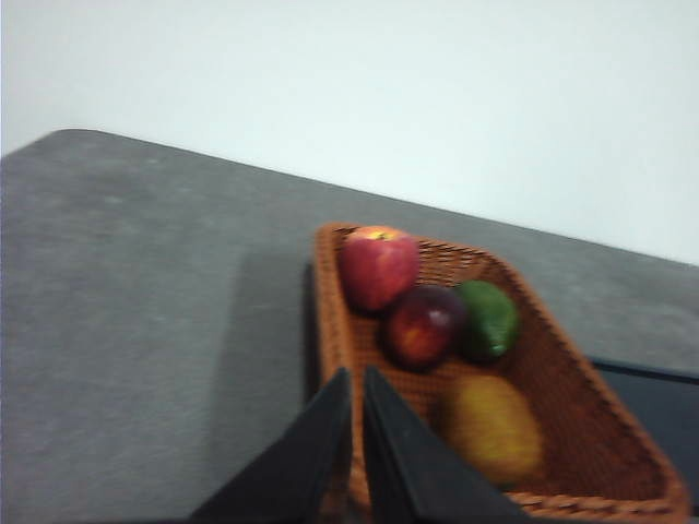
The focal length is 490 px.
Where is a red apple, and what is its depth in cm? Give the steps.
Location: (378, 266)
Edge pixels: (378, 226), (378, 311)
Apparent size = 311 - 226 = 85 px
Actual size ≈ 7.3 cm
Depth = focal length × actual size / apparent size = 490 × 7.3 / 85 = 42.1 cm
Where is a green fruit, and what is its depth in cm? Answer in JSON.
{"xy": [487, 318], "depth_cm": 38.5}
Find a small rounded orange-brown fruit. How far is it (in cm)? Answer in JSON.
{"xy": [493, 427], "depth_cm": 28.2}
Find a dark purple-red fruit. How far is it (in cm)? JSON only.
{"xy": [423, 324], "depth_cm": 35.2}
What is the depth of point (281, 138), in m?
0.70
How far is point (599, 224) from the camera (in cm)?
82.1
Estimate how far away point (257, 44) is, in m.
0.64
